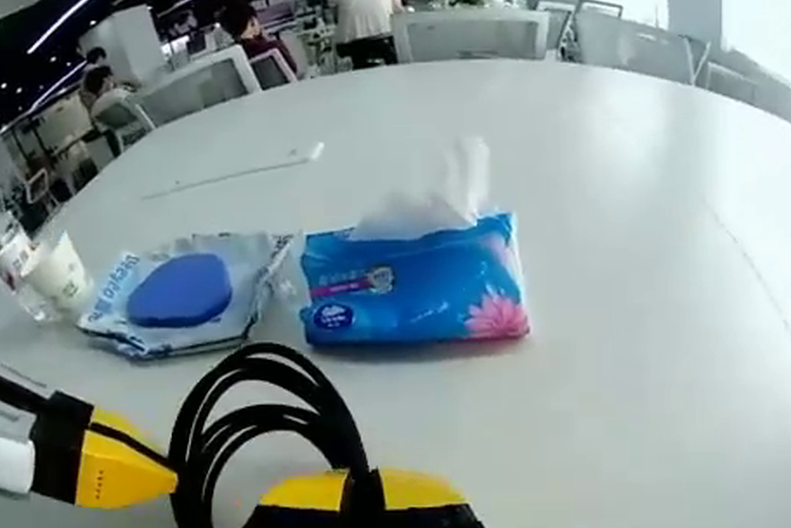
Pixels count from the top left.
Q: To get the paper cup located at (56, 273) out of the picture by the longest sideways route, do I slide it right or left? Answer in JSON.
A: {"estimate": "right"}
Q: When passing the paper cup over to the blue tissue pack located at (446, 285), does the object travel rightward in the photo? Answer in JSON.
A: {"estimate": "yes"}
